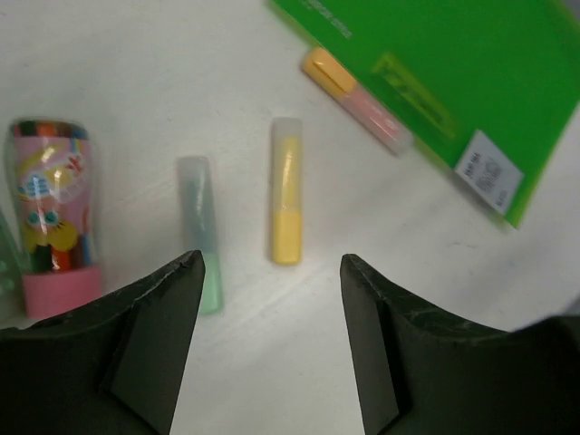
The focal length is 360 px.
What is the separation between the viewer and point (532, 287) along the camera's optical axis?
37.3 cm

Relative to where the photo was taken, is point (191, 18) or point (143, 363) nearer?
point (143, 363)

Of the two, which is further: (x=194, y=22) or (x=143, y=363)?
(x=194, y=22)

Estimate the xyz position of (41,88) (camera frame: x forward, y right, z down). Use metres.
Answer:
(0.247, -0.170, -0.093)

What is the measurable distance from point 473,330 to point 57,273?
0.748ft

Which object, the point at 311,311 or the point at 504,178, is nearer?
the point at 311,311

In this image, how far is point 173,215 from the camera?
27.3 cm

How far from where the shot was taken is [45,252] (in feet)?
0.702

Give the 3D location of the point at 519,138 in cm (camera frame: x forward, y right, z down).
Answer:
(35.7, 24.0, -8.4)

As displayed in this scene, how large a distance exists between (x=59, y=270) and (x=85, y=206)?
0.043 m

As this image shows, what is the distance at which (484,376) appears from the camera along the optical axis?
0.048 m

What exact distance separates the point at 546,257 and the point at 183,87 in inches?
15.81

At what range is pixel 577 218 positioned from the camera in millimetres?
390

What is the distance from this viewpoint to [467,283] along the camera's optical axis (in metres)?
0.349

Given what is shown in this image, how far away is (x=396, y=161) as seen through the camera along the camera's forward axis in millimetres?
325

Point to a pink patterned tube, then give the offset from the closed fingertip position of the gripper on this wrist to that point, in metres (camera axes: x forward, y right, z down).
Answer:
(54, 217), offset (0.064, -0.133, -0.019)

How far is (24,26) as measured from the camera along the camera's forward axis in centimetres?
24.4

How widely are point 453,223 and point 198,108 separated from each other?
0.257 metres
